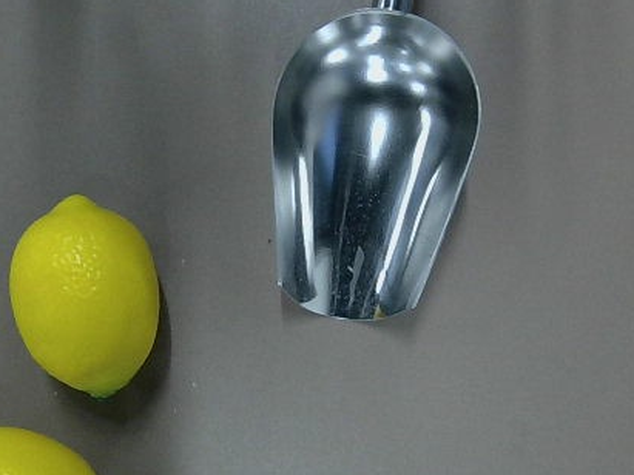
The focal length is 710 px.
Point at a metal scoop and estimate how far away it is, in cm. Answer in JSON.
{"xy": [377, 94], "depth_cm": 33.6}
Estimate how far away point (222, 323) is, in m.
0.374
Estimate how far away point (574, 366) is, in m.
0.379
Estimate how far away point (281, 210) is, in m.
0.354
